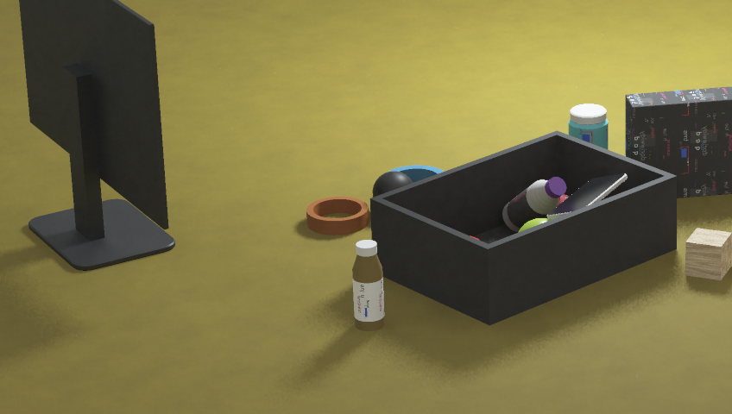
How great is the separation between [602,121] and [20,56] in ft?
4.098

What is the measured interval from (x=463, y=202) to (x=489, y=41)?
35.10 inches

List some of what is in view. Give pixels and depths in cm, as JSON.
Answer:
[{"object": "cube", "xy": [709, 254], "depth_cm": 429.1}]

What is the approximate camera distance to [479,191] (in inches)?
175.40

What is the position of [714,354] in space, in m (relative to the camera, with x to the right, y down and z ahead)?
(0.485, 0.206, 4.074)

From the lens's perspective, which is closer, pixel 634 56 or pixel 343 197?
pixel 343 197

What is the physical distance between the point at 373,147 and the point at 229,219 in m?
0.361

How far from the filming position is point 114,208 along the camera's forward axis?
4.613 metres

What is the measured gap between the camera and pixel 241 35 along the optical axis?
536.1 cm

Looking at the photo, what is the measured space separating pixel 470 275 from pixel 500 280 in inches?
1.80

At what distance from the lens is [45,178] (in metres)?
4.766

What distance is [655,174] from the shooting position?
437.8 centimetres

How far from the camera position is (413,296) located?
429.1 cm

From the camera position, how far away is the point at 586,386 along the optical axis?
13.120ft

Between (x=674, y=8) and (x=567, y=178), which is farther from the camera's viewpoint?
(x=674, y=8)

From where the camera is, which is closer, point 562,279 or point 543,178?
point 562,279

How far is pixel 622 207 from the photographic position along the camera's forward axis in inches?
169.40

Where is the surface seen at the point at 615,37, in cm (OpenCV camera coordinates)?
(45.1, -30.6, 527.4)
